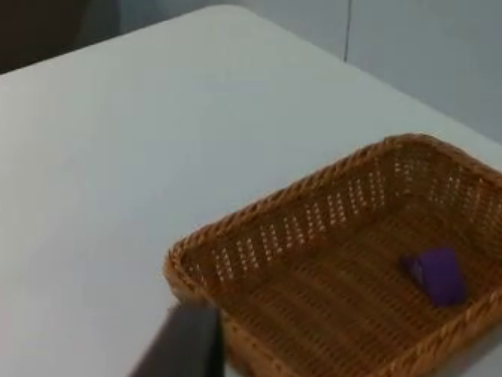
In this image, the depth of the basket at x=332, y=331 is roughly 68.4 cm.
For the purple block at x=435, y=271, the width is 3.5 cm.
The picture puts the purple block at x=435, y=271 at a depth of 71.4 cm.
The segment joining the basket at x=332, y=331 and the purple block at x=435, y=271 has a length of 9.7 cm.
